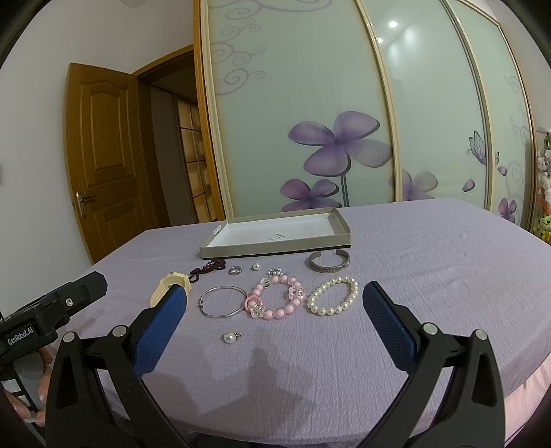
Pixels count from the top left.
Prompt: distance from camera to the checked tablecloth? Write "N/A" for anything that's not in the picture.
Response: N/A

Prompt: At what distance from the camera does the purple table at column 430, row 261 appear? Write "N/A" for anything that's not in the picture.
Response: Somewhere near 0.270 meters.

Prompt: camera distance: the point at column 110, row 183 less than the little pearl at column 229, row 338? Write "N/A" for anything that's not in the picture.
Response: no

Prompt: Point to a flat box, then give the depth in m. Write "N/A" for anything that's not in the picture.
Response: column 275, row 249, 0.386 meters

